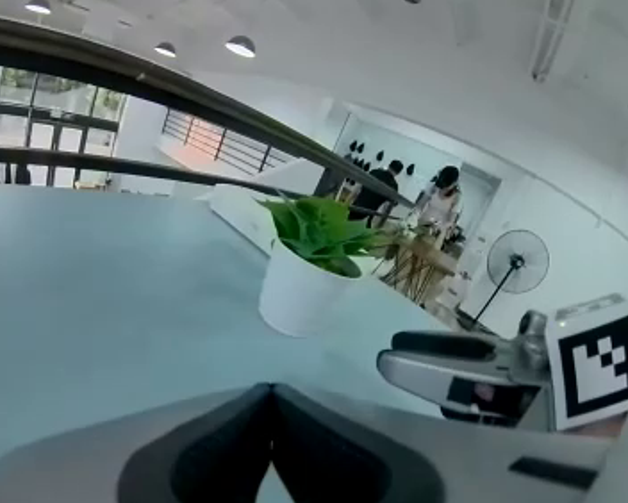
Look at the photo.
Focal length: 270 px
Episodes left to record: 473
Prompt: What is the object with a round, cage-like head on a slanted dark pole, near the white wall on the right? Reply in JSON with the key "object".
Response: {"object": "fan"}

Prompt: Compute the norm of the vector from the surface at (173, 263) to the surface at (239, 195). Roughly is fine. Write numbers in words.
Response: twenty-six centimetres

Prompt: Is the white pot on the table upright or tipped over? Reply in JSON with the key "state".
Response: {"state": "upright"}

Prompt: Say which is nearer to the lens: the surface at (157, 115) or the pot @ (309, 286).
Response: the pot @ (309, 286)

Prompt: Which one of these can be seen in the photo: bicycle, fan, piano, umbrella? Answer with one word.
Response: Fan

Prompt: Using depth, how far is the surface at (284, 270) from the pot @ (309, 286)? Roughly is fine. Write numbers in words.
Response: three centimetres

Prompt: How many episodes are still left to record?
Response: 473 episodes

